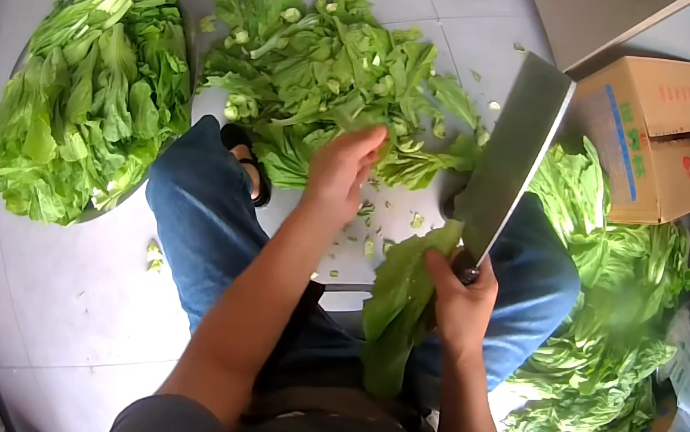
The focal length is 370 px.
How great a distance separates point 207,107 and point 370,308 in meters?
0.750

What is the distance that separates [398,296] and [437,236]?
7.2cm

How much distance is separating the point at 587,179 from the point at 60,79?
3.936ft

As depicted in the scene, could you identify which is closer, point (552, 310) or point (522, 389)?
point (552, 310)

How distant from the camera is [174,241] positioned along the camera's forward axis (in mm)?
449

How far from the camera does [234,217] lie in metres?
0.470

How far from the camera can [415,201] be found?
0.904 m

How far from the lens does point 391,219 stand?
35.50 inches

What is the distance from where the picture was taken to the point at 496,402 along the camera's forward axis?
0.898 m

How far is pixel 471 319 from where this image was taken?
0.325 meters

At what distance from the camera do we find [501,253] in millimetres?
601

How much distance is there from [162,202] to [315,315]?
267 millimetres

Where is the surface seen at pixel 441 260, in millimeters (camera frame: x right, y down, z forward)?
(97, 44, 357)

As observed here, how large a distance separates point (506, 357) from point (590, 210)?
1.847ft

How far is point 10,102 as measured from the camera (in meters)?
0.470

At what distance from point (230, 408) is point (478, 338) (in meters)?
0.241

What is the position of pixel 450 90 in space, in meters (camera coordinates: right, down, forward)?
(0.286, -0.335, 0.910)

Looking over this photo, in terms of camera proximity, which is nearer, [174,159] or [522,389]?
[174,159]

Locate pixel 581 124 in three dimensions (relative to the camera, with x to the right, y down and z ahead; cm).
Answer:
(67.5, -26.4, 85.9)

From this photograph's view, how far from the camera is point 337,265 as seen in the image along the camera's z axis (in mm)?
910
